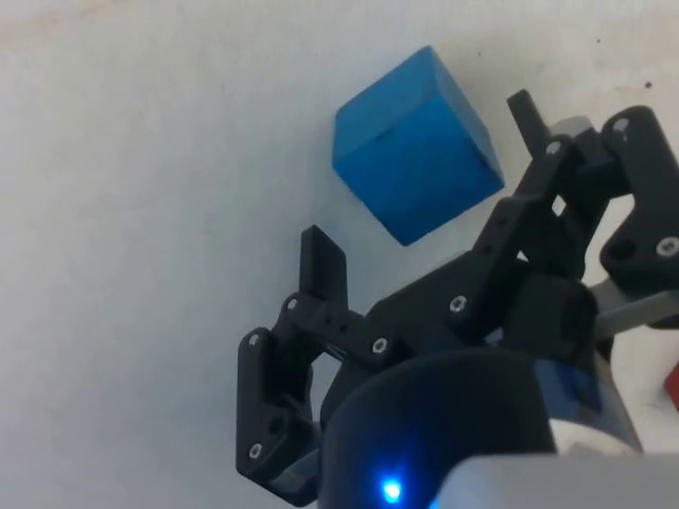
- Tell me the distance from the viewpoint to the spot at (115,18).
(1) 101 centimetres
(2) 198 centimetres
(3) 52 centimetres
(4) 26 centimetres
- 4
- Measure the spot at (626,18) to the spot at (143,303), straight line.
(1) 14 centimetres
(2) 27 centimetres
(3) 7 centimetres
- 2
- Is the spot at (626,18) nearer the camera than the spot at (143,303) is?
(1) No
(2) Yes
- 2
- How much further from the camera does the spot at (61,436) appear to be than the spot at (68,271)?
(1) 6 centimetres
(2) 8 centimetres
(3) 3 centimetres
(4) 4 centimetres
- 2
